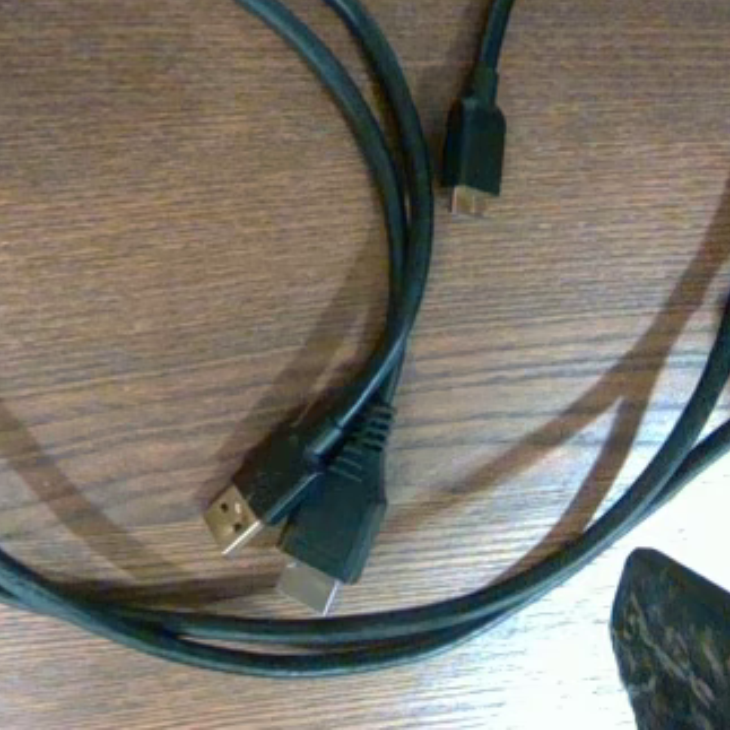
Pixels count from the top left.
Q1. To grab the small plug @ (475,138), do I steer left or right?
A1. right

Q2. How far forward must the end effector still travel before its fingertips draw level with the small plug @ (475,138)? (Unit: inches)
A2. 4.2 in

